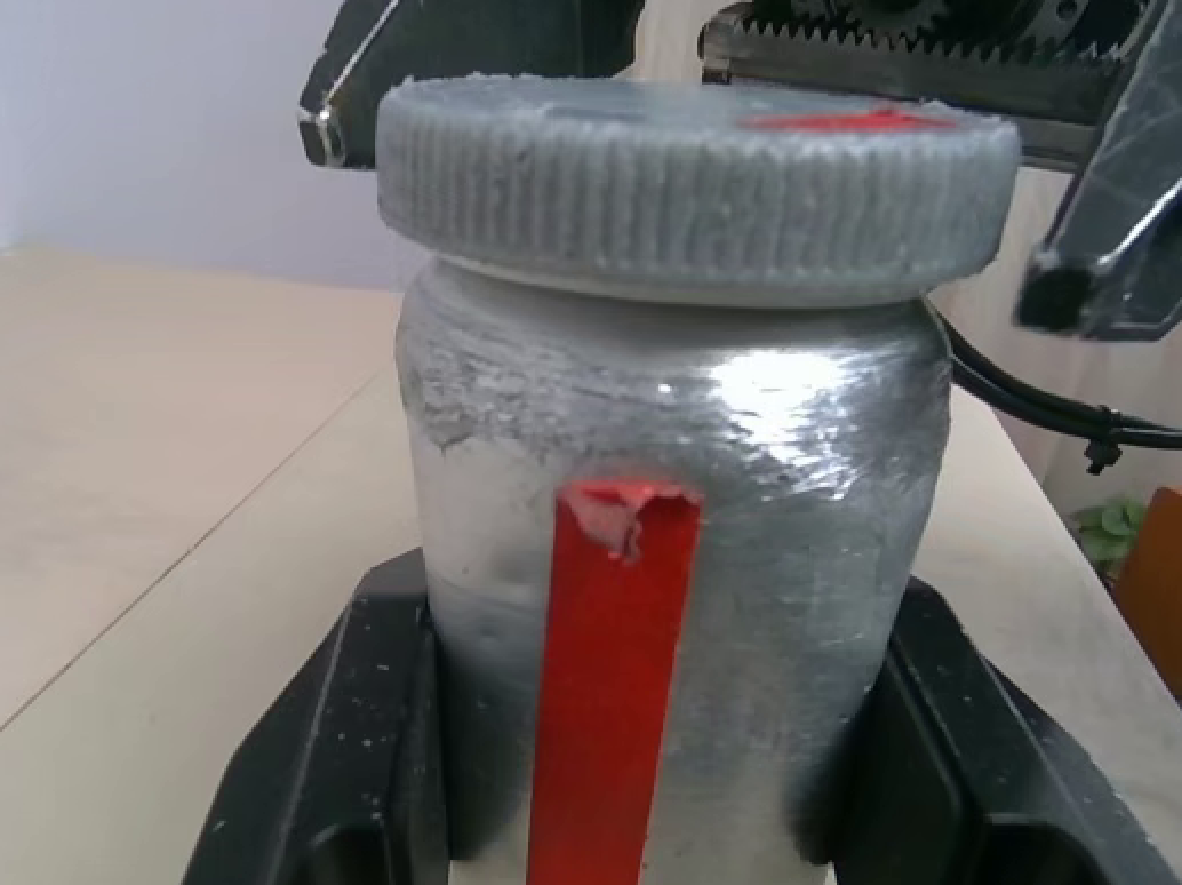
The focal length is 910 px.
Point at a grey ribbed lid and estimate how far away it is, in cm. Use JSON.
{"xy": [684, 193], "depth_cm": 5.2}
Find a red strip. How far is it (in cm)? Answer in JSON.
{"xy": [623, 533], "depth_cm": 5.8}
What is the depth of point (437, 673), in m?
0.075
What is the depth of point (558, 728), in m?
0.065
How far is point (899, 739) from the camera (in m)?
0.068
